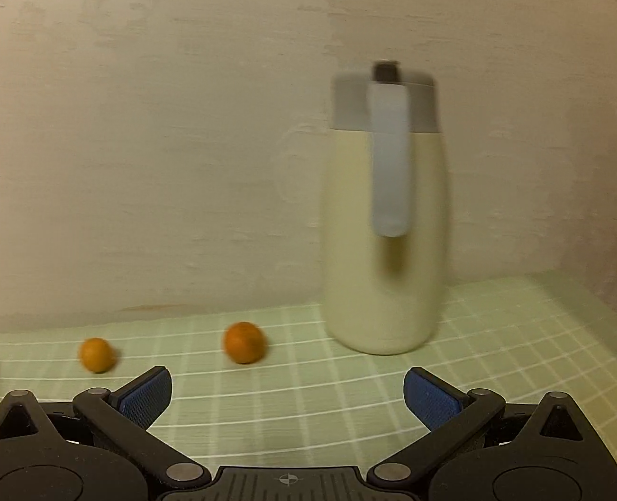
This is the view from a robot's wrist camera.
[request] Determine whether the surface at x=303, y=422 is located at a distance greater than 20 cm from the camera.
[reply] Yes
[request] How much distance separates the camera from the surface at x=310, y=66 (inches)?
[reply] Maybe 14.2 in.
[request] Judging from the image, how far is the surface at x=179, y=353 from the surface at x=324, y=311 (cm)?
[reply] 16.6 cm or so.
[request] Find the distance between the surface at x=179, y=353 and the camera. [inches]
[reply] Its depth is about 14.1 in.
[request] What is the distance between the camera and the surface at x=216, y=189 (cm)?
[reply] 39.8 cm or so.
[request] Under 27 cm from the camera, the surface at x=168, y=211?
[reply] No
